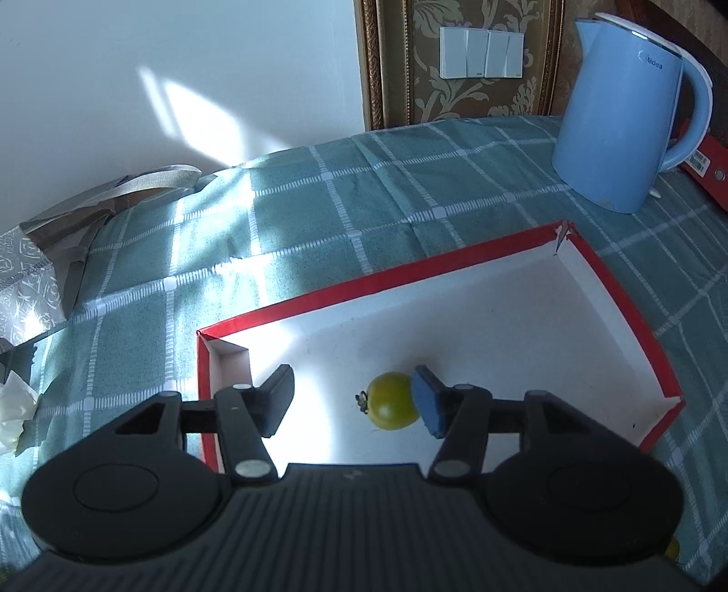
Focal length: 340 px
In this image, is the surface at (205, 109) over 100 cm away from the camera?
No
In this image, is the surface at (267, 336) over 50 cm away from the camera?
No
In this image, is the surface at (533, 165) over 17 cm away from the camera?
Yes
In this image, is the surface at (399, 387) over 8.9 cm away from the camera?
Yes
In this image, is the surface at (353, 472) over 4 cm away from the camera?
Yes
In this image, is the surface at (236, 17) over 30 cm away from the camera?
Yes
